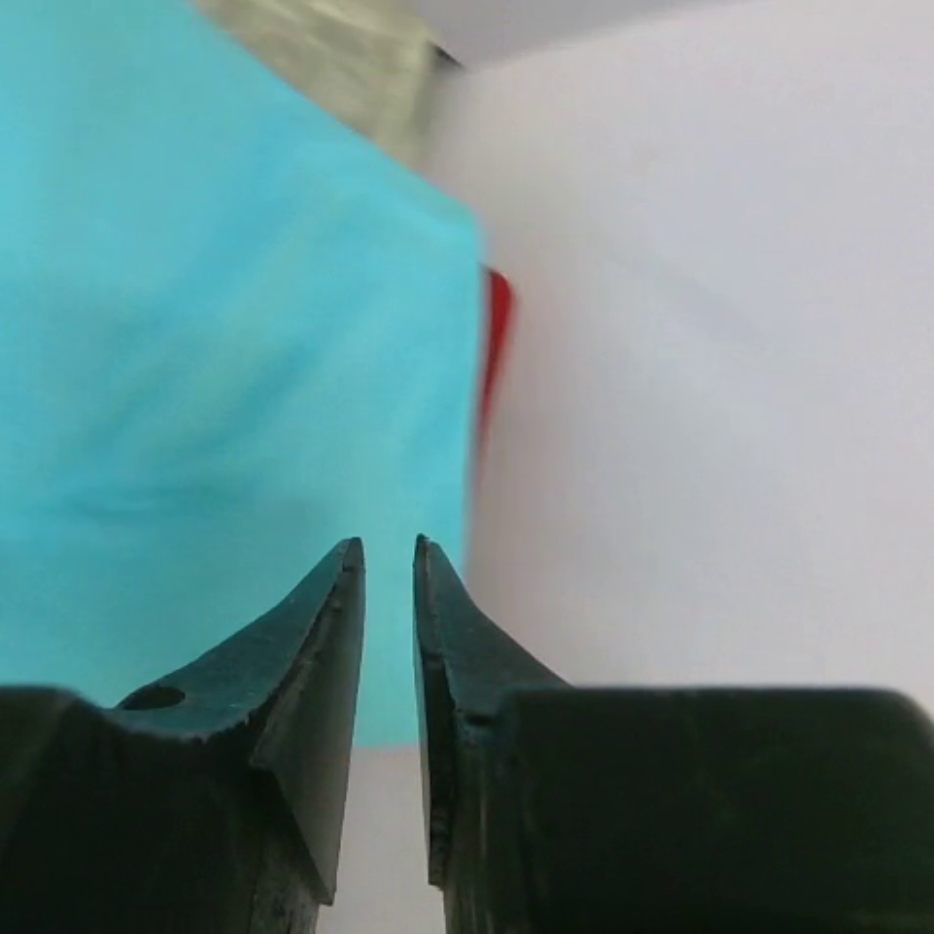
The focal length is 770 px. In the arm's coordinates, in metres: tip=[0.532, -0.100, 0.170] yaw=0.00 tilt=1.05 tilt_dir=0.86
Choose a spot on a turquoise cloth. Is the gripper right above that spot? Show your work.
Turquoise cloth: pixel (129, 341)
Where the gripper would land: (159, 498)
Offset right in the picture ~ -0.006 m
Offset up in the picture ~ 0.042 m
Picture right, in the arm's axes = (cos(yaw), sin(yaw)) = (cos(0.00), sin(0.00)) = (1.000, 0.000)
Picture up, in the arm's axes = (-sin(yaw), cos(yaw)) = (0.000, 1.000)
Move = offset right * picture right + offset up * picture up = -0.006 * (1.000, 0.000) + 0.042 * (0.000, 1.000) = (-0.006, 0.042) m
New position = tip + move = (0.532, -0.100) + (-0.006, 0.042) = (0.526, -0.058) m
Length of the move = sqrt((-0.006)**2 + 0.042**2) = 0.042 m
Lined up (within 0.02 m)? 0.042 >= 0.02, so no
